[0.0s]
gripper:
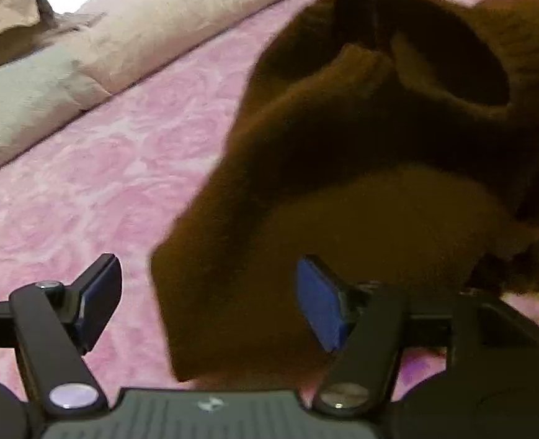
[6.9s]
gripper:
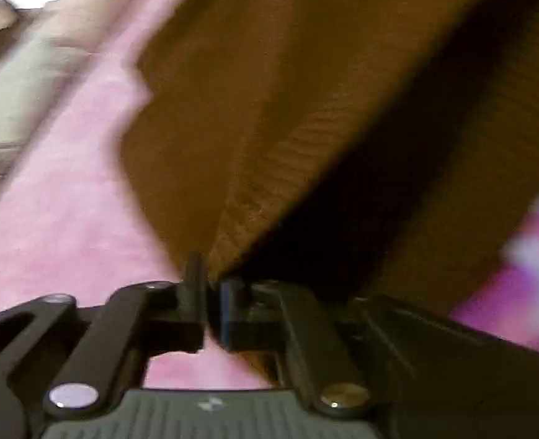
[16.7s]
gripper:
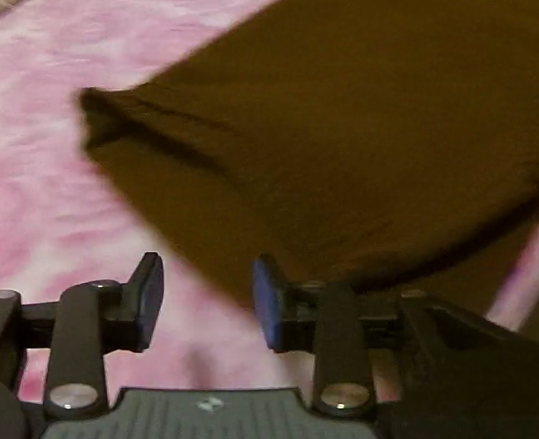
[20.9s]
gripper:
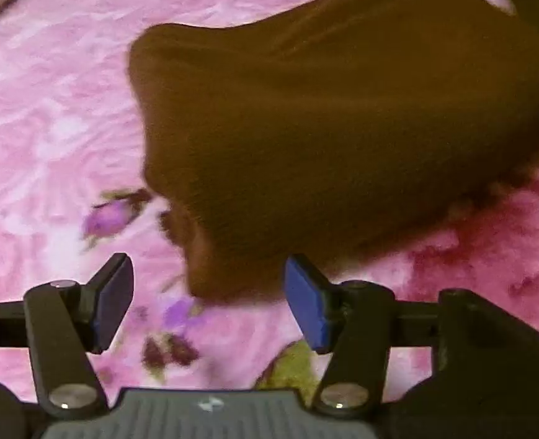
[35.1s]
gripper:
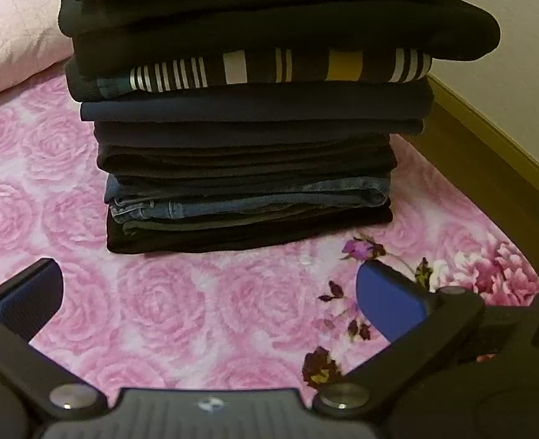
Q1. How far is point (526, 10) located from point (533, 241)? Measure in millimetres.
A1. 668

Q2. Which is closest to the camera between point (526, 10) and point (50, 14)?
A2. point (50, 14)

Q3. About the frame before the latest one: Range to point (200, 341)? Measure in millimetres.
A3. 203

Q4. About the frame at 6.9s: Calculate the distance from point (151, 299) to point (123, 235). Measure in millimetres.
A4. 191

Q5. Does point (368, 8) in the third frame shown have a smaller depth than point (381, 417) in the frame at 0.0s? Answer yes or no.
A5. no

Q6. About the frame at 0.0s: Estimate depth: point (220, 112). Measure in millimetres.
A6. 470

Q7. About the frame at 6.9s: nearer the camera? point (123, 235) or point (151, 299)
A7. point (151, 299)

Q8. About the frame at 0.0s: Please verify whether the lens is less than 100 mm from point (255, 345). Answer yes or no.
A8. no

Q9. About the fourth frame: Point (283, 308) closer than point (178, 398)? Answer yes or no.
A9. no

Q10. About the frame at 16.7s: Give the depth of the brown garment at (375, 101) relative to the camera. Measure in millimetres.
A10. 244

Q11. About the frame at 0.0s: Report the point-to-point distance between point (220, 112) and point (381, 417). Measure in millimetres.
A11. 435

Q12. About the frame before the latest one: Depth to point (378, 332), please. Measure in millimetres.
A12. 85

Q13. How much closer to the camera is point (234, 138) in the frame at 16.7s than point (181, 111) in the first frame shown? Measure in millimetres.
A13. 263

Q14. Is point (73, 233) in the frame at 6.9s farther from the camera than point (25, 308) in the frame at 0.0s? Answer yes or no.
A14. yes

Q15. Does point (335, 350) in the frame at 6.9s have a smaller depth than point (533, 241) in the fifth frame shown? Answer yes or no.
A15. yes

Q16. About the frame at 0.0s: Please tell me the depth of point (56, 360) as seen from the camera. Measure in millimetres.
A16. 70

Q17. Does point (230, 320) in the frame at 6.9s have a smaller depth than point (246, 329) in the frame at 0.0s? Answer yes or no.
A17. yes

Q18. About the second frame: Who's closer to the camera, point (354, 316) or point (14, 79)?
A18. point (354, 316)

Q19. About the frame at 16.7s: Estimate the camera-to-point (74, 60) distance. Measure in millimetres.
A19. 386

